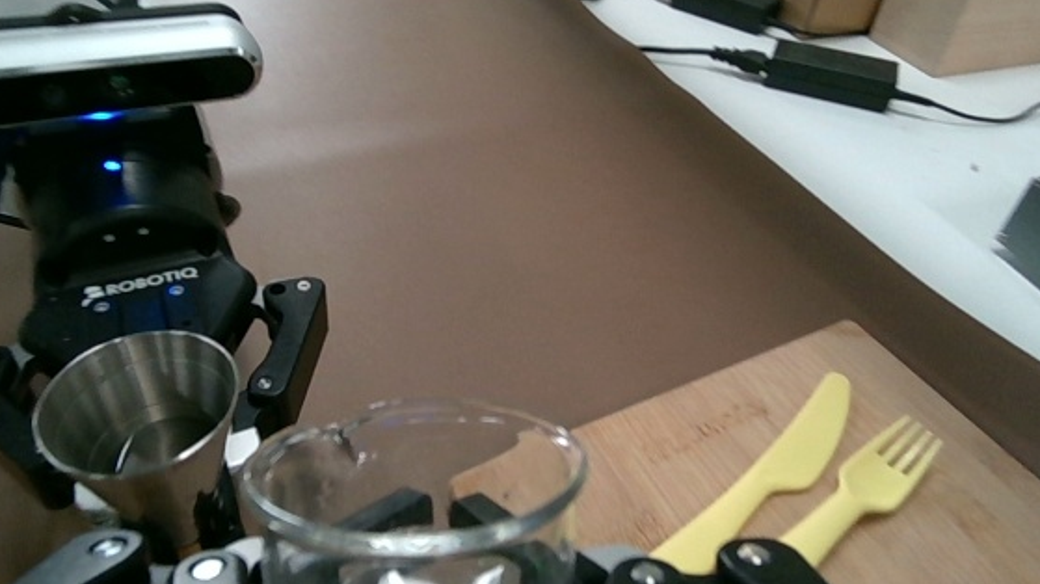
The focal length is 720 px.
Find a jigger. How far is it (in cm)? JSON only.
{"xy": [136, 417], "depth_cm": 19.6}
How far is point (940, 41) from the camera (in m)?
0.673
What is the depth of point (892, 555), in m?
0.290
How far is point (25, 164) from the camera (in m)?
0.231
